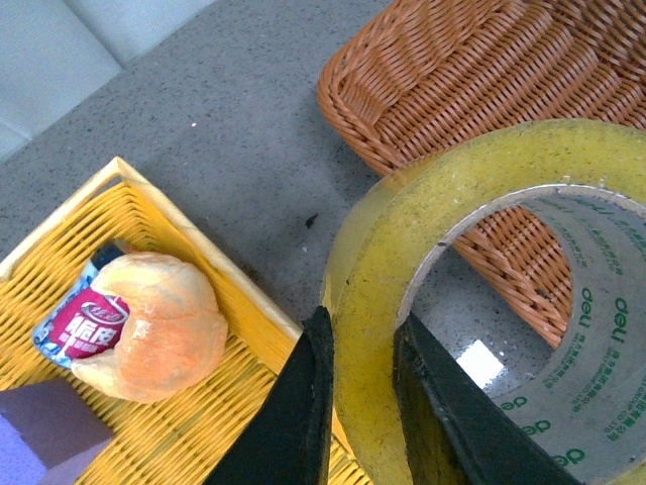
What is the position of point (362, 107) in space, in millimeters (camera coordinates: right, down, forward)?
(29, -101, 289)

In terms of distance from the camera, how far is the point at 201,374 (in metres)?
0.251

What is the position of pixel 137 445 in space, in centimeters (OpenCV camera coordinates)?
(-12.7, 13.5, 27.4)

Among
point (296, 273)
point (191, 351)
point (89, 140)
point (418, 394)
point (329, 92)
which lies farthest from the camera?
point (89, 140)

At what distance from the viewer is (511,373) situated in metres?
0.275

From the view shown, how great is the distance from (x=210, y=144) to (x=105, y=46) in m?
0.118

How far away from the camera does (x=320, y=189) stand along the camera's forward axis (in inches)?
12.37

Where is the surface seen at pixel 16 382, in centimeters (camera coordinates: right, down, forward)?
(-22.0, 9.6, 28.8)

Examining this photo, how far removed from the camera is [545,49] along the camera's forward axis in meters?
0.316

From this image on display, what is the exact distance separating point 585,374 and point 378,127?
9.05 inches

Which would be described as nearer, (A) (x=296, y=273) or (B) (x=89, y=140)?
(A) (x=296, y=273)

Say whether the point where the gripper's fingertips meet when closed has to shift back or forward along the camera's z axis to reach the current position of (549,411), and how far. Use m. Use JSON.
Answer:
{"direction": "forward", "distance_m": 0.025}

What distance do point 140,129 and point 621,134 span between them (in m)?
0.338

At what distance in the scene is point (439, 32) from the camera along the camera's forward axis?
299mm

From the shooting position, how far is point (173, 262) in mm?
236

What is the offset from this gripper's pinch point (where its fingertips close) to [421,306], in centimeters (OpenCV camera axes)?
(6.1, 2.3, 18.7)

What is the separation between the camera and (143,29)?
338mm

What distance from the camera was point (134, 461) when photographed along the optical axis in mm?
272

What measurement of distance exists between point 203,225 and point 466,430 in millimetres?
280

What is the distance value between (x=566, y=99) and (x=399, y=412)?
314 mm

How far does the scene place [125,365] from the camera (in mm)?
233

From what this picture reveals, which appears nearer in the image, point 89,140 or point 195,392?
point 195,392

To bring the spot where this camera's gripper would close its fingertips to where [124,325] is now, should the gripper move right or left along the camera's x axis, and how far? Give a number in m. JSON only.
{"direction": "left", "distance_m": 0.126}

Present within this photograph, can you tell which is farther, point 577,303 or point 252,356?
point 252,356

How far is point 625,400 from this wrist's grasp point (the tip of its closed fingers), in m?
0.082

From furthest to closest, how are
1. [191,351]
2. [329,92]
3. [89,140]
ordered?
[89,140], [329,92], [191,351]

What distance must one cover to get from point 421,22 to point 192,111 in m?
0.193
